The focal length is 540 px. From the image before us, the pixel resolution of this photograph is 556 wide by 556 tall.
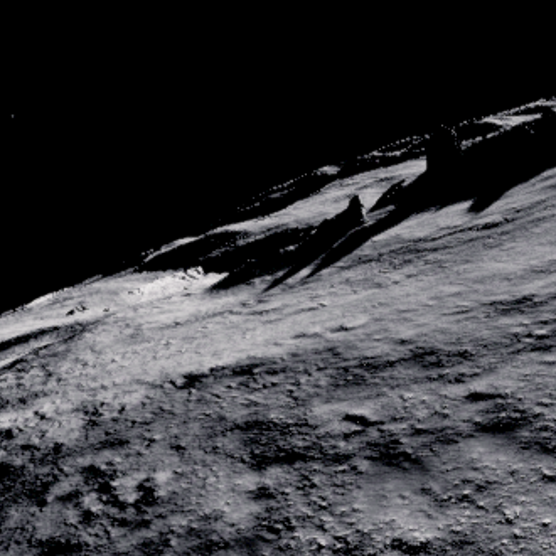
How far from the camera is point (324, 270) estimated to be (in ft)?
100

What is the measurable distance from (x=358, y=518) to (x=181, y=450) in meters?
5.71

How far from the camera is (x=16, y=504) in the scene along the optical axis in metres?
12.4

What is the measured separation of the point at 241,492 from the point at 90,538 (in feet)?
9.90

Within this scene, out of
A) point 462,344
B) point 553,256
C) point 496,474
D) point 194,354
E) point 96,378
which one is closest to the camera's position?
point 496,474

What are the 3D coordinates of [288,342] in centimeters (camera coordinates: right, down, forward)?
(42, 220, 1732)

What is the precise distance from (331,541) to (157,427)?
7.89 meters

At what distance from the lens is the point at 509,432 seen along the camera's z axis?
25.1 ft

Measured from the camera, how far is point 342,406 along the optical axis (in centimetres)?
1091

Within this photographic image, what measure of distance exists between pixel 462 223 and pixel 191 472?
856 inches

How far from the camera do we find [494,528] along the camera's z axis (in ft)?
19.5

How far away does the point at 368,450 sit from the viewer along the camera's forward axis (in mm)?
8837

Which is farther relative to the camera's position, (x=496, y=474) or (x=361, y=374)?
(x=361, y=374)

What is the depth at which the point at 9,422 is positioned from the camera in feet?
64.5

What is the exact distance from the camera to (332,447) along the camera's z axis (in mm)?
9457

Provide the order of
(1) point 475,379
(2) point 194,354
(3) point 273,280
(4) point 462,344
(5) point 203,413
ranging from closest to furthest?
(1) point 475,379
(4) point 462,344
(5) point 203,413
(2) point 194,354
(3) point 273,280

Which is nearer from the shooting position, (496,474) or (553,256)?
(496,474)

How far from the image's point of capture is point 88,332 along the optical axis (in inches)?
1265

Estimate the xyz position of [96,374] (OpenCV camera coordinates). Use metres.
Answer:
(-7.19, 4.06, 22.17)

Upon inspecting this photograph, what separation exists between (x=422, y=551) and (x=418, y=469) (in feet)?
5.66

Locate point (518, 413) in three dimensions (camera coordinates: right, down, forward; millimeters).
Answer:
(3789, 2164, 7997)

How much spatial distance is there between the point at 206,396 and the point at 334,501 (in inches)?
294
